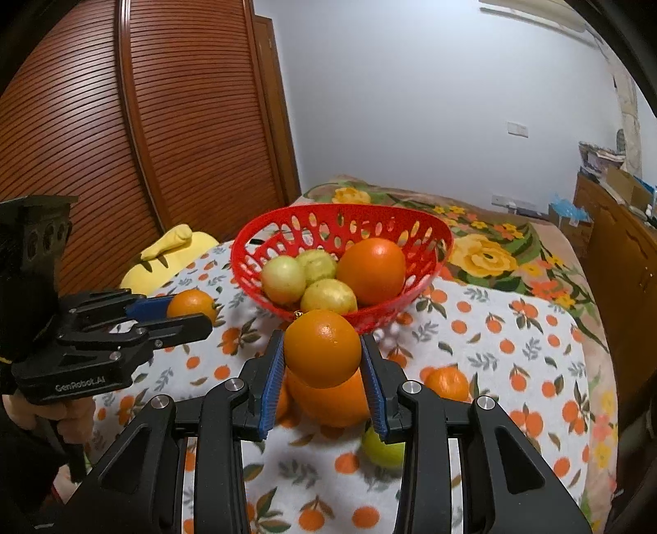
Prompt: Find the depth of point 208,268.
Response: The range from the camera to point 208,268 is 45.1 cm.

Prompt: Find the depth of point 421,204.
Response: The range from the camera to point 421,204 is 118.0 cm.

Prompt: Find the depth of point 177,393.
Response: The range from the camera to point 177,393 is 23.4 cm.

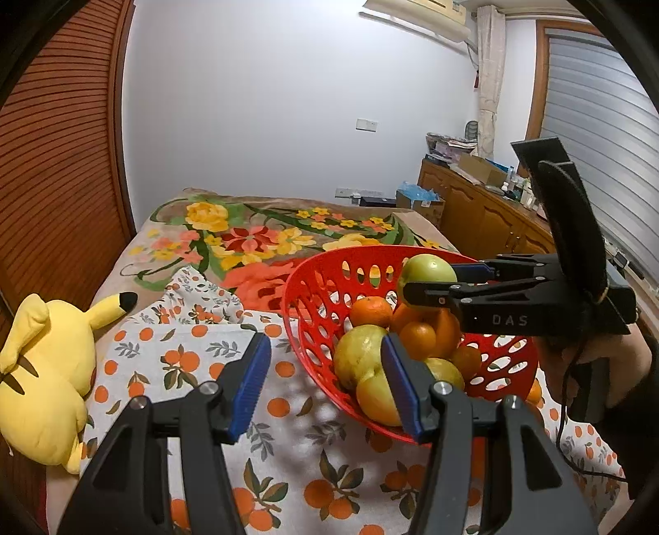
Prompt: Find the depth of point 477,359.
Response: The range from the camera to point 477,359 is 21.0 cm.

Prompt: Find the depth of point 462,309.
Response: The range from the camera to point 462,309 is 12.9 cm.

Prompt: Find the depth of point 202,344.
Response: The range from the camera to point 202,344 is 25.1 cm.

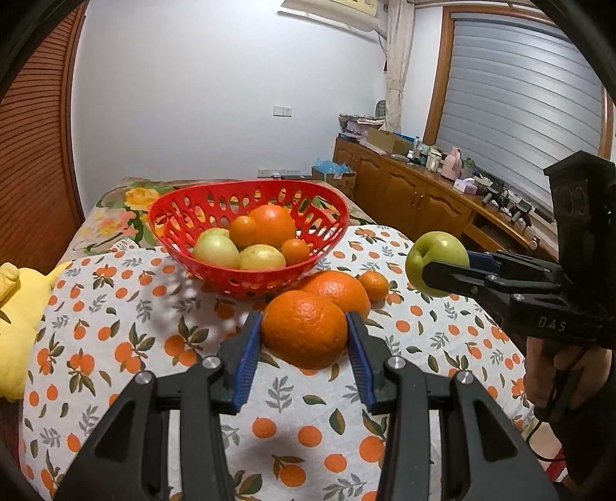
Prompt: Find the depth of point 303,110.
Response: The range from the camera to point 303,110 is 189.1 cm.

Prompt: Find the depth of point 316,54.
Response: The range from the camera to point 316,54 is 155.9 cm.

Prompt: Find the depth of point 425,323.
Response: The range from the camera to point 425,323 is 28.7 cm.

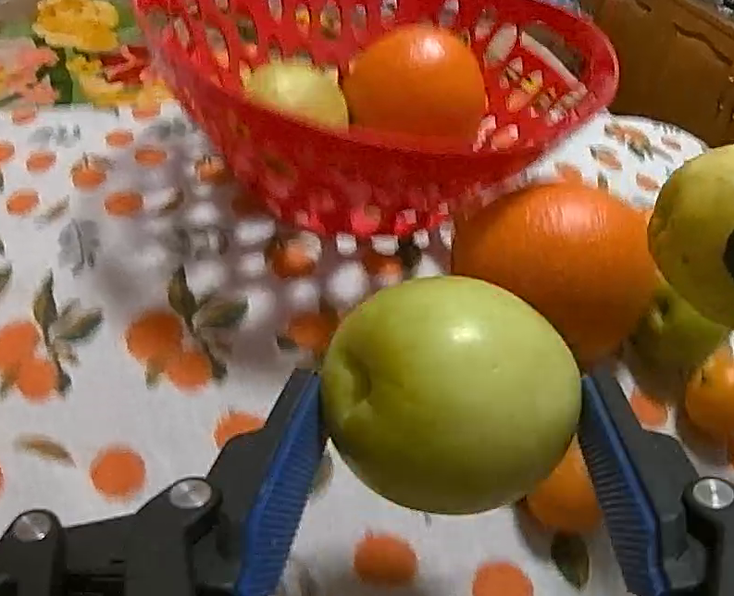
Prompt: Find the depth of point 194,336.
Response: The range from the camera to point 194,336 is 22.8 cm.

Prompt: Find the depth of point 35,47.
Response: The range from the camera to point 35,47 is 89.4 cm.

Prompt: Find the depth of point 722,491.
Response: The range from the camera to point 722,491 is 7.1 cm.

